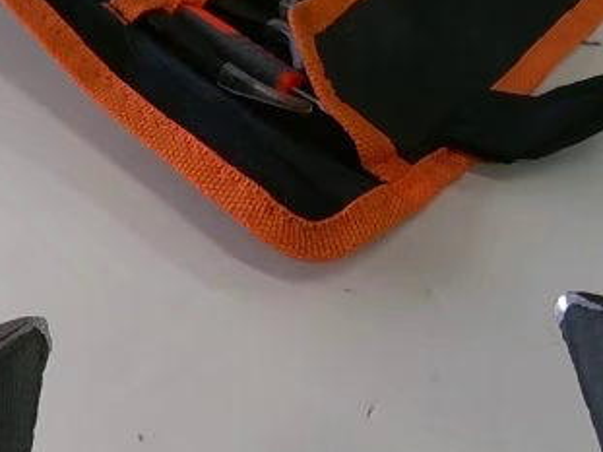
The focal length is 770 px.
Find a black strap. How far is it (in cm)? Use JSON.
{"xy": [557, 111], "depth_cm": 19.5}
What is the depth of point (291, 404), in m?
0.150
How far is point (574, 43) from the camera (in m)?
0.226
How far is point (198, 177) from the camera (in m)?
0.179
